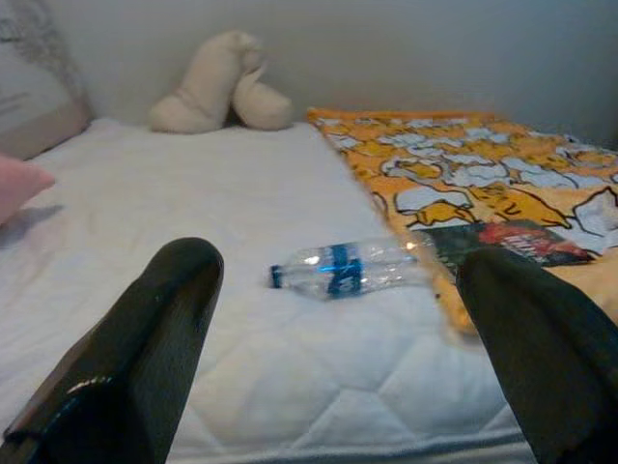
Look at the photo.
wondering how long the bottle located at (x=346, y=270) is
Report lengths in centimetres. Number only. 19.7
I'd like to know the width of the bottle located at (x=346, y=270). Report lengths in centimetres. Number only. 6.4
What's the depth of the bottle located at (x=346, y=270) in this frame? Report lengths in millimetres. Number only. 466
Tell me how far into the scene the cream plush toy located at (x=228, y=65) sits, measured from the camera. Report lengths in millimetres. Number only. 1173
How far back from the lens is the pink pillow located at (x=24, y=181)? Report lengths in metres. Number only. 0.579
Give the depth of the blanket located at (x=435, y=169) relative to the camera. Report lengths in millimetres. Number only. 869
